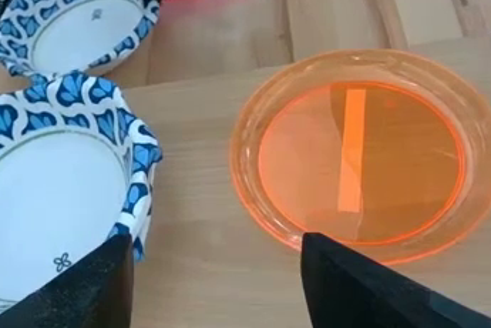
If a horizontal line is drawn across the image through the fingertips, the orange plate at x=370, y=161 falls above it.
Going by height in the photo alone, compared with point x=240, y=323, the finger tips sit higher.
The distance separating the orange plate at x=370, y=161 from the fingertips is 8 in.
